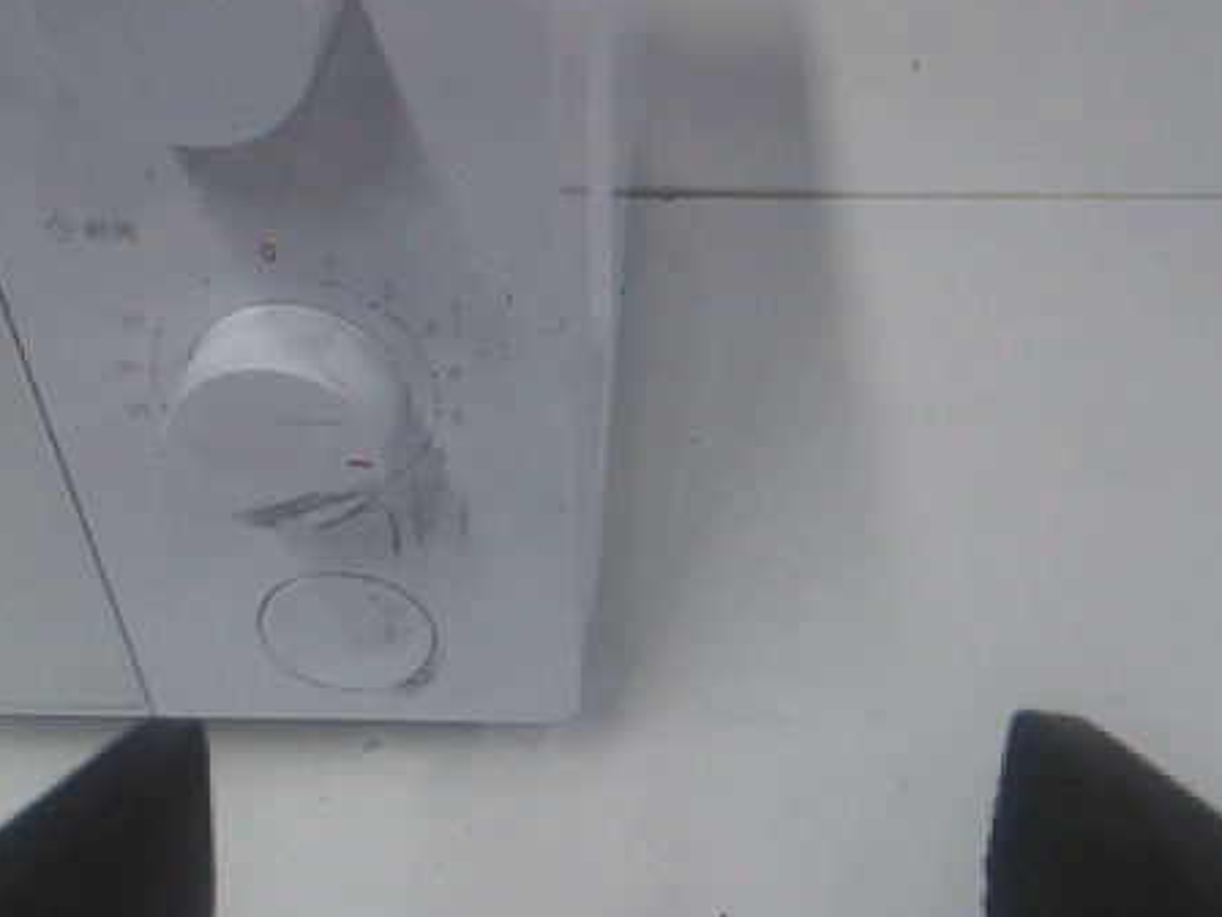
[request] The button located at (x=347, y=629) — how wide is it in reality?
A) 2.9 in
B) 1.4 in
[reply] B
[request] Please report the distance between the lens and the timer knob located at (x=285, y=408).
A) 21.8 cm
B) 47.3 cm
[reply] A
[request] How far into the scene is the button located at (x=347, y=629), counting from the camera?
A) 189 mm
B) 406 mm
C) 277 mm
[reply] C
